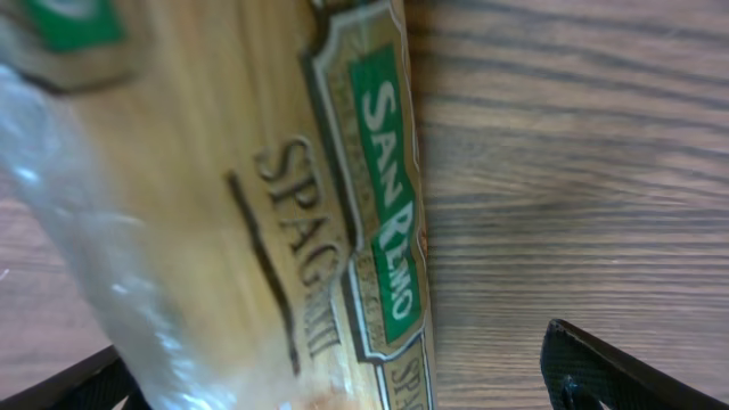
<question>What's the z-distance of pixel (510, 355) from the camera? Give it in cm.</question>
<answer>15.5 centimetres</answer>
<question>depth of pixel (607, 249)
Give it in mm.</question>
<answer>125 millimetres</answer>
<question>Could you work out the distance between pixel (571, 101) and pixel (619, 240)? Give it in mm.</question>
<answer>56 millimetres</answer>
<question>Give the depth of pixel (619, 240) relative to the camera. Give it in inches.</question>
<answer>4.8 inches</answer>
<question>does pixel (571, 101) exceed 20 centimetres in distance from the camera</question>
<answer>no</answer>
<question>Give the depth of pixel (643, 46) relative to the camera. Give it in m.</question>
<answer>0.091 metres</answer>
